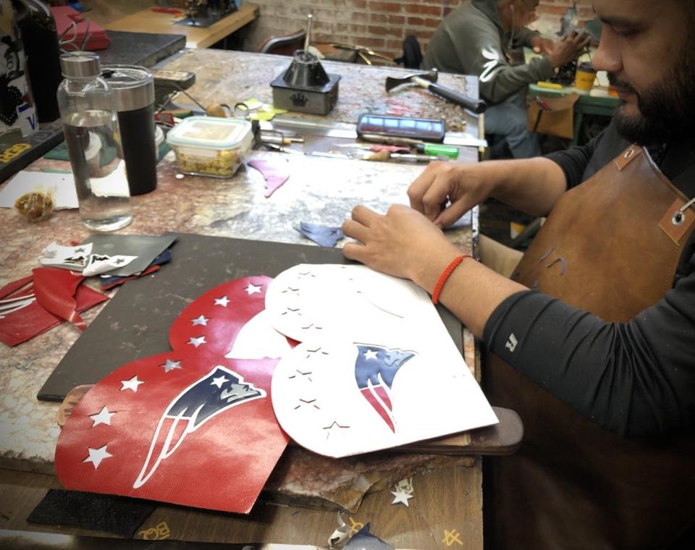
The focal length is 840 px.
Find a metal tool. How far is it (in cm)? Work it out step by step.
Pixel: (352, 132)
Edge pixels: (260, 124), (486, 143)
Size in pixels = √((486 - 260)² + (143 - 124)²) = 227 px
Real size ≈ 40.6 cm
Distance from the camera = focal length · real size / size in pixels = 840 · 40.6 / 227 = 150.2 cm
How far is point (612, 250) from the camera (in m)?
1.000
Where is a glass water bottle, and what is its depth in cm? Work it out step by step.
Pixel: (94, 142)
Edge pixels: (77, 51), (110, 229)
Size in pixels = √((110 - 77)² + (229 - 51)²) = 181 px
Real size ≈ 24.3 cm
Distance from the camera = focal length · real size / size in pixels = 840 · 24.3 / 181 = 112.8 cm
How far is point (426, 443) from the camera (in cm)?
82.0
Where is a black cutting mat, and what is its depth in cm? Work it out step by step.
Pixel: (170, 297)
Edge pixels: (40, 392), (341, 250)
Size in pixels = √((341 - 40)² + (392 - 250)²) = 333 px
Real size ≈ 38.9 cm
Distance from the camera = focal length · real size / size in pixels = 840 · 38.9 / 333 = 98.1 cm
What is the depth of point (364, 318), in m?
0.955
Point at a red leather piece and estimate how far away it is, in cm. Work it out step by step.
Pixel: (183, 415)
Edge pixels: (92, 491), (268, 283)
Size in pixels = √((268 - 92)² + (491 - 283)²) = 272 px
Real size ≈ 26.8 cm
Distance from the camera = focal length · real size / size in pixels = 840 · 26.8 / 272 = 82.8 cm
